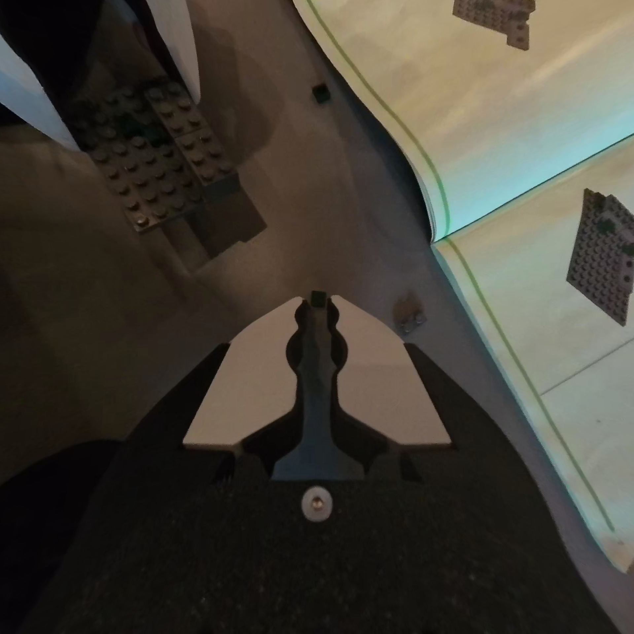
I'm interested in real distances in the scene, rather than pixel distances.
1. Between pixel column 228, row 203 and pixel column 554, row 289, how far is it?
18.8 cm.
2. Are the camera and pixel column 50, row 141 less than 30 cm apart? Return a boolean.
True
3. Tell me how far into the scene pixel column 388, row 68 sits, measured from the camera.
14.4 cm.
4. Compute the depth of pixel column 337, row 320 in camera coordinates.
10.8 cm.
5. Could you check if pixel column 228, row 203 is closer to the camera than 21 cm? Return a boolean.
True
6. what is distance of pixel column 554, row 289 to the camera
14.8 cm.
